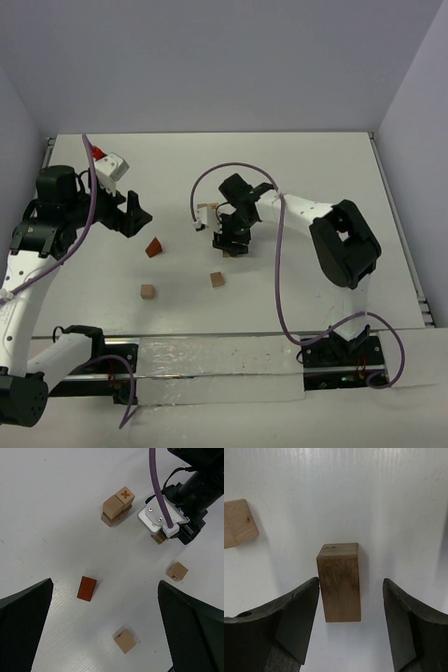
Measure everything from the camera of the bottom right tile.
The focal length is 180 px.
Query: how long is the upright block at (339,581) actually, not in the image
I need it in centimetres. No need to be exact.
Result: 6cm
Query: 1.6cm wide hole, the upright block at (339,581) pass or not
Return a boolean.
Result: False
